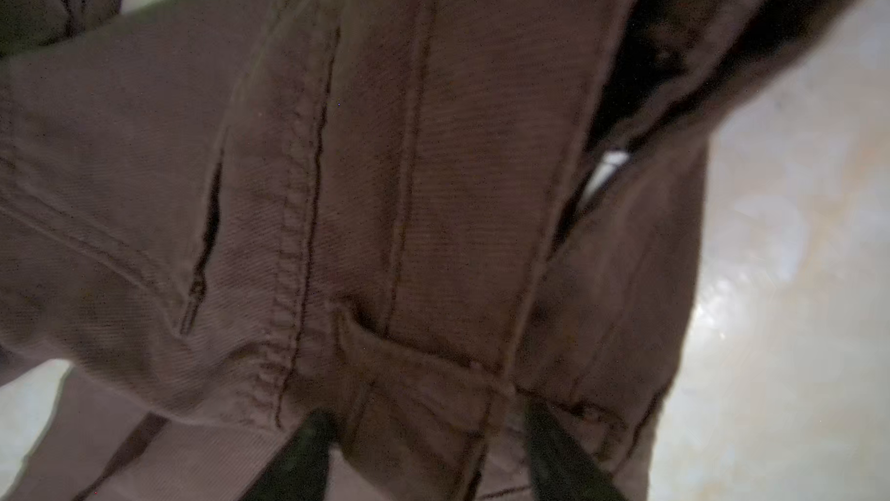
<question>If the end effector should aim straight at the waistband @ (410, 163), what in-plane move is needed?</question>
<answer>3 mm to the left, then 71 mm up</answer>
<question>How far should the end effector advance along its axis to be level with the waistband @ (410, 163)?</question>
<answer>12 mm</answer>
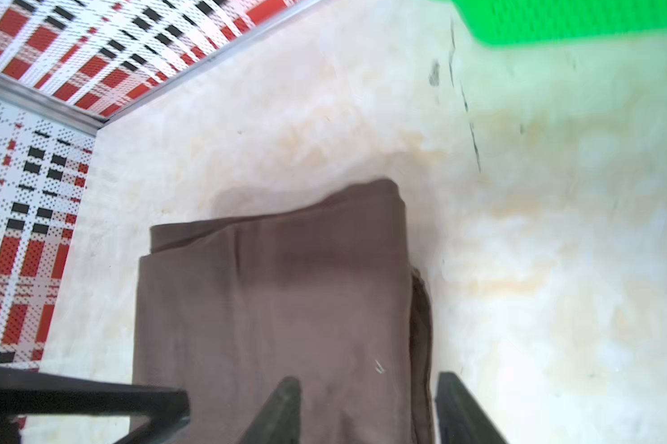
<question>How far should the end effector advance along its axis to be level with the trousers @ (276, 291)?</question>
<answer>138 mm</answer>
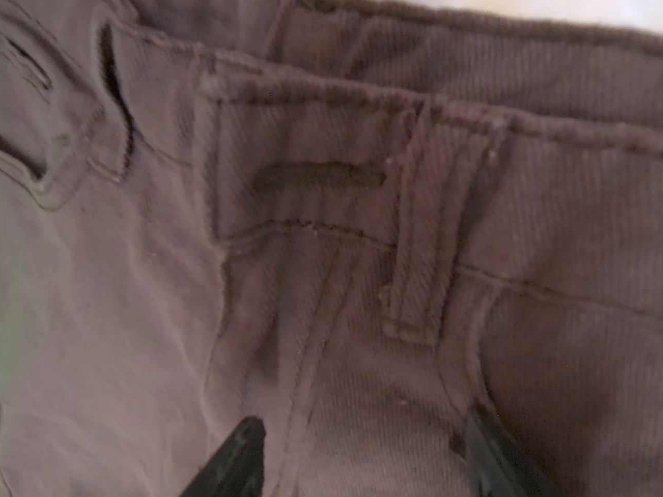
<question>How far should the end effector advance along its axis to be level with the fly @ (319, 344)?</question>
<answer>19 mm</answer>
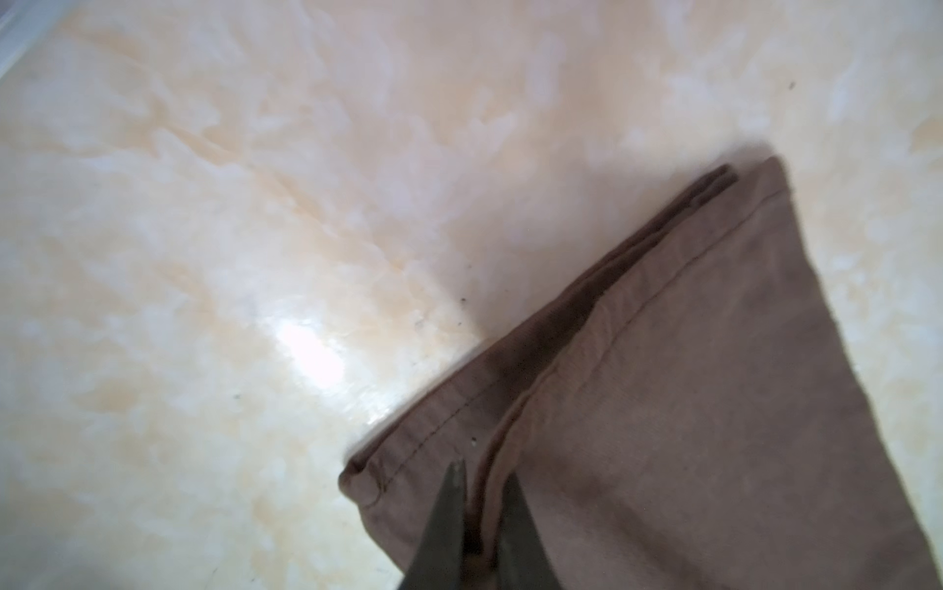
<question>How far should the end effector advance along its axis to be level with the hem @ (409, 451)?</question>
<answer>35 mm</answer>
